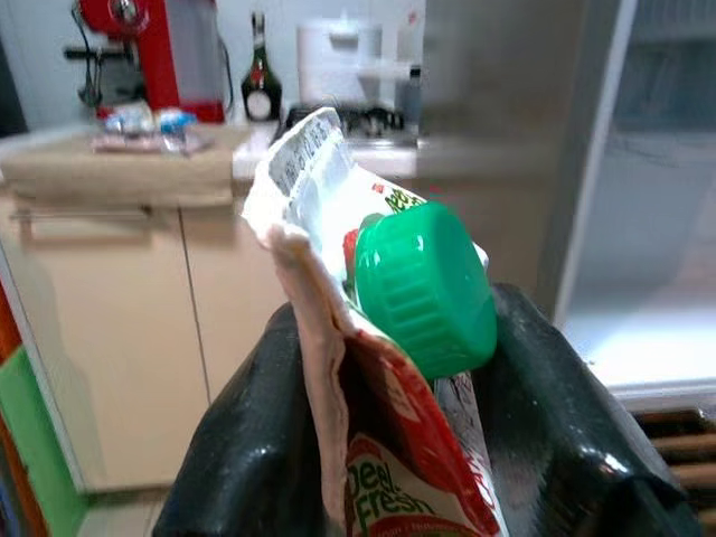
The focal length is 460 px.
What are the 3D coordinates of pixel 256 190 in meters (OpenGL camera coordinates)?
(-0.015, 0.011, -0.062)

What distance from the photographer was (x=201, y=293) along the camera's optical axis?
0.79 metres

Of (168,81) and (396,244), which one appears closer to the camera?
(396,244)

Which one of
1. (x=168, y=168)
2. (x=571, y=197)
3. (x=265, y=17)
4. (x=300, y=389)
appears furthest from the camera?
(x=265, y=17)

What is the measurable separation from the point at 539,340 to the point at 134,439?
3.356 feet

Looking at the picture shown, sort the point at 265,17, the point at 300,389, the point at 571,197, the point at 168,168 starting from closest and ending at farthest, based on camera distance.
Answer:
the point at 300,389
the point at 571,197
the point at 168,168
the point at 265,17

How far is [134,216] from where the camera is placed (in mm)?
708

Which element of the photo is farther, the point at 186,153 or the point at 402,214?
the point at 186,153

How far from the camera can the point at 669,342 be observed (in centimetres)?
46.8

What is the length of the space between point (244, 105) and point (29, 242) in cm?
55.4

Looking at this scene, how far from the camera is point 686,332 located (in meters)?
0.48

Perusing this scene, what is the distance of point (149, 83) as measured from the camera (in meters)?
0.90

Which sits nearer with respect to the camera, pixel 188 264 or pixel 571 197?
pixel 571 197

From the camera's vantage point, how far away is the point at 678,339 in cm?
47.4

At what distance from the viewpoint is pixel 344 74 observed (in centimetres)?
94.5

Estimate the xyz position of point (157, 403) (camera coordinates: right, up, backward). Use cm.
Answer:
(-39.9, -26.2, -87.5)

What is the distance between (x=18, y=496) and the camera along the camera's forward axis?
82.6 cm

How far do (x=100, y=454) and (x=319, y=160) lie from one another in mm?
1055

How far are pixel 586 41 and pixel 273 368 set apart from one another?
0.30 metres

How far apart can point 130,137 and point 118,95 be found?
33.8 centimetres

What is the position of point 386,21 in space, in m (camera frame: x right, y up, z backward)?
(0.055, 0.576, -1.053)

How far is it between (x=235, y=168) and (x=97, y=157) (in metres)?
0.20

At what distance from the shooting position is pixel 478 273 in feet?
0.25
